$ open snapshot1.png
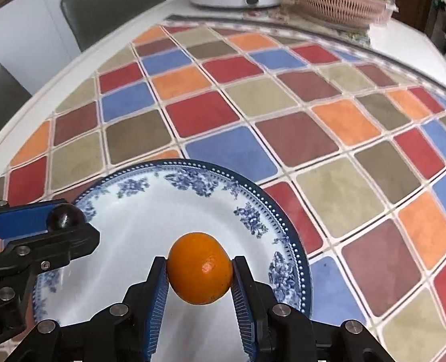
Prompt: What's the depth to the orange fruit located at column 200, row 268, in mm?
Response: about 102 millimetres

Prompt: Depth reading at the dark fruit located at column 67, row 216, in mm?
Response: about 128 millimetres

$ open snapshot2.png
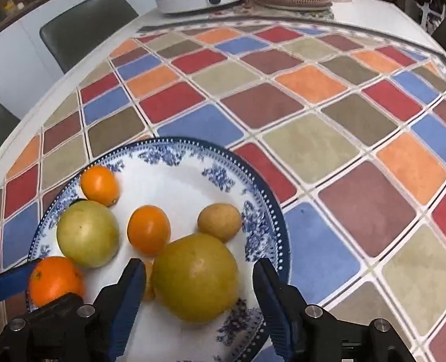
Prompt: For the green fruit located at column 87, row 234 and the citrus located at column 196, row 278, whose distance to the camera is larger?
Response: the green fruit

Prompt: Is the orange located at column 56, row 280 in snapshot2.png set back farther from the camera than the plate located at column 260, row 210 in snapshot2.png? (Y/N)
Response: N

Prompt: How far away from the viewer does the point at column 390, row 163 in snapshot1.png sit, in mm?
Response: about 225 millimetres

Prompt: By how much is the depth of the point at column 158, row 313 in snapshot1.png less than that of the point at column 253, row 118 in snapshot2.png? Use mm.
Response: 159 millimetres

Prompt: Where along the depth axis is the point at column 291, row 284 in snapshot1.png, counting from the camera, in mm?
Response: about 153 millimetres

